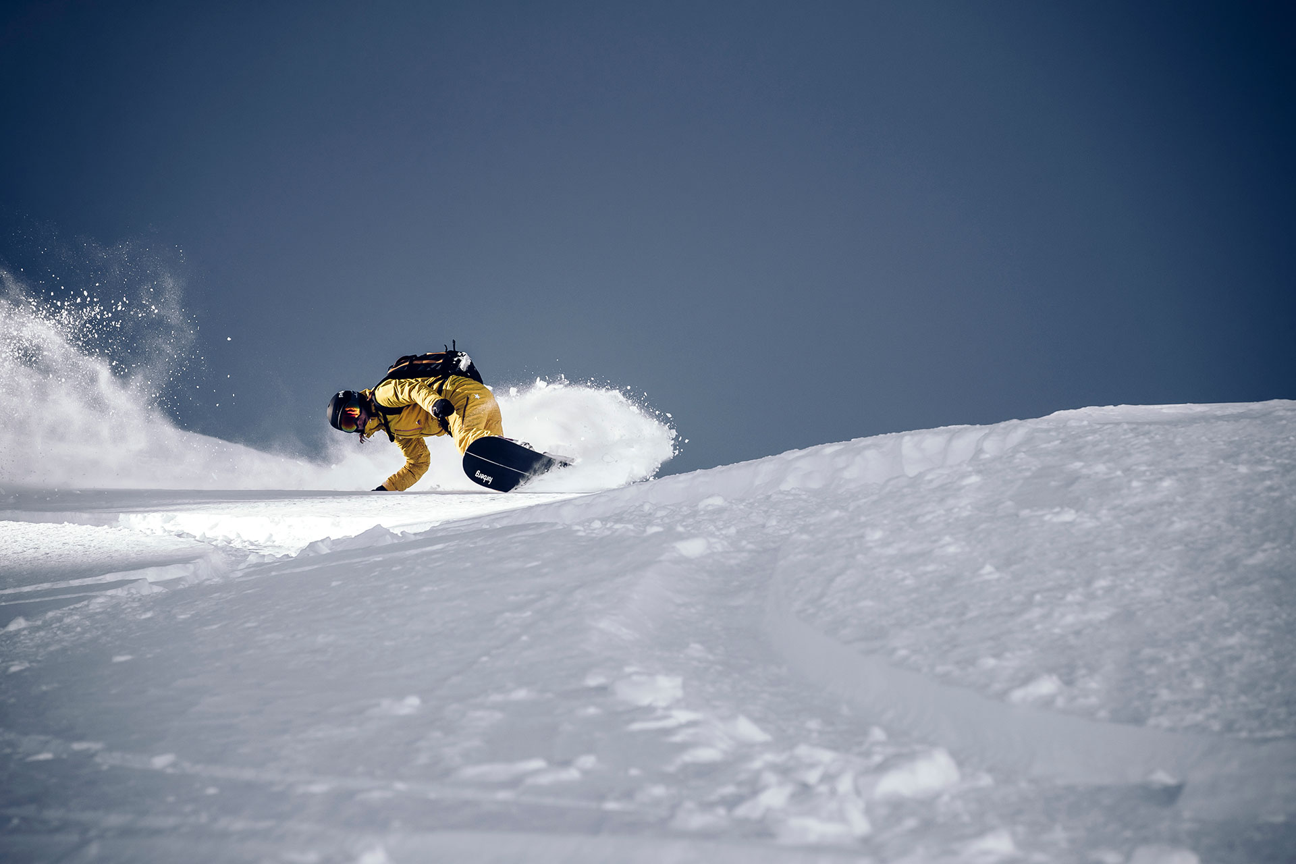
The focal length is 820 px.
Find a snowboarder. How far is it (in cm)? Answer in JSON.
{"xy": [418, 417], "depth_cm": 488.3}
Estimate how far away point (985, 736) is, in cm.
143.0
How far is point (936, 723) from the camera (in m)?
1.462
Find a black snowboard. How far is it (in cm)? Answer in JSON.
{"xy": [505, 463], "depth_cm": 431.1}
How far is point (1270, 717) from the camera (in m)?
1.360
